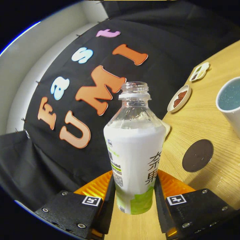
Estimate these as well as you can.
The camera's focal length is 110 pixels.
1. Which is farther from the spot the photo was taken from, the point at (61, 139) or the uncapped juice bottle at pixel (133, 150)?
point at (61, 139)
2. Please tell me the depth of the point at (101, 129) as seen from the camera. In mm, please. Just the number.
782
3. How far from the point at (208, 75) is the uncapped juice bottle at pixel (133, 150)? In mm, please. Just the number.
587
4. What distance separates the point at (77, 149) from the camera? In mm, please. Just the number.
828
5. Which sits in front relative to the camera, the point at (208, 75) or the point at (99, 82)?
point at (208, 75)
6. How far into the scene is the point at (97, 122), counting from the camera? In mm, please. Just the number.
782
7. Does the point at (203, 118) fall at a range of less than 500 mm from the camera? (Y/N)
Y
